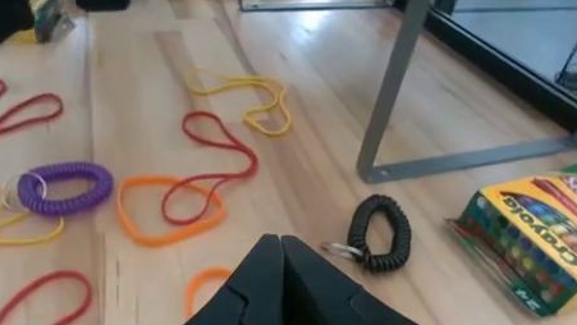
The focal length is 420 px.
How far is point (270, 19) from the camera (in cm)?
48.4
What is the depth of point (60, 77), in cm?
35.4
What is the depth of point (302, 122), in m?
0.33
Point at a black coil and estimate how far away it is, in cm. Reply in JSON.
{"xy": [379, 262], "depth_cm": 22.2}
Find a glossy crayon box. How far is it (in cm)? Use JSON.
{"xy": [563, 228], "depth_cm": 22.6}
